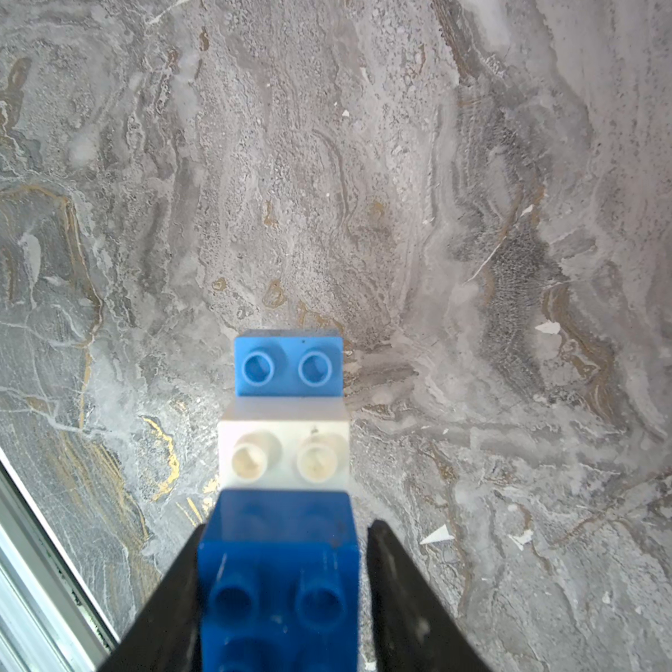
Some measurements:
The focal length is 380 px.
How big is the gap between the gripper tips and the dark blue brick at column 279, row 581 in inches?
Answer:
0.8 inches
